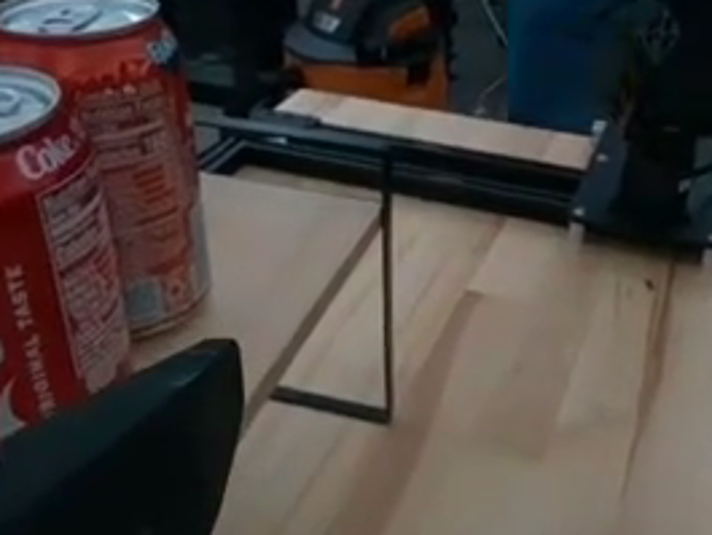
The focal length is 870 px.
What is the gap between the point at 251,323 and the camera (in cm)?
36.2

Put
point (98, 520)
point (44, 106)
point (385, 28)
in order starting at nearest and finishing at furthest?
point (98, 520), point (44, 106), point (385, 28)

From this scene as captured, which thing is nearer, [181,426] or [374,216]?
[181,426]

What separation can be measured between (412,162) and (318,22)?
1.798 metres

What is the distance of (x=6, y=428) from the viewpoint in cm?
25.7

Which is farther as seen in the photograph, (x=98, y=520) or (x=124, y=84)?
(x=124, y=84)

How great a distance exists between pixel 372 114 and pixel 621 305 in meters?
0.386

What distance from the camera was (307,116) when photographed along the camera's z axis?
0.858m

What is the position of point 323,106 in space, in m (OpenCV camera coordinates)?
(-0.032, -0.172, 0.933)

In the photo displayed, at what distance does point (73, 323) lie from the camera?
10.06 inches

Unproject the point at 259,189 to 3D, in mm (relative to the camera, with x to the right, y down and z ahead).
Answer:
(-49, -41, 462)

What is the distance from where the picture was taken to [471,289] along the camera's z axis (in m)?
0.639

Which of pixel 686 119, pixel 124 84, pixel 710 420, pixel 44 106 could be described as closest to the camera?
pixel 44 106

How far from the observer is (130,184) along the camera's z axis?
1.035 feet

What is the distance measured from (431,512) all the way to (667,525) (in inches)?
4.94

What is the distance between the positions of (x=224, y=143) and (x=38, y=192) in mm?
602

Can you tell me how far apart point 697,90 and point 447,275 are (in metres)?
0.229

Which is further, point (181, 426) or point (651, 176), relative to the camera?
point (651, 176)

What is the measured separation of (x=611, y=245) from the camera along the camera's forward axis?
0.686 meters

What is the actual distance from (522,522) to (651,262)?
0.291m

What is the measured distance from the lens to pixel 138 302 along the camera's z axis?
342mm

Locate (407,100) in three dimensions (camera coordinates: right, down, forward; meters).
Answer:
(0.149, -0.469, 2.437)

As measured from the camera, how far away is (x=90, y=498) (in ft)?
0.248
